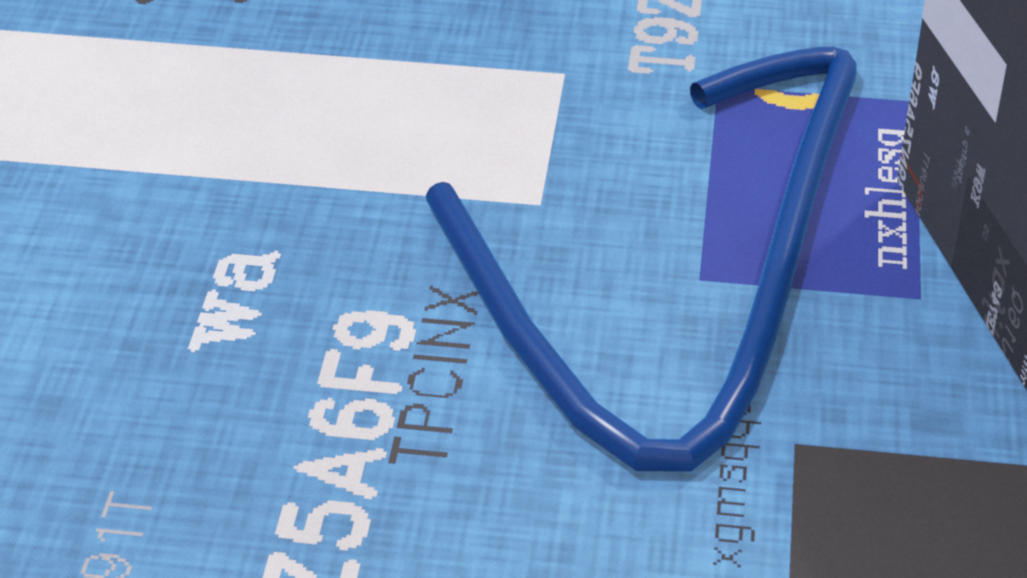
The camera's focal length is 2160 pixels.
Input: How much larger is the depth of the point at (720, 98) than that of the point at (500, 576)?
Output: ~99 mm
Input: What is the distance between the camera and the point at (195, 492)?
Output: ~387 mm
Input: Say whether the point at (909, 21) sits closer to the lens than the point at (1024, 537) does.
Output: no
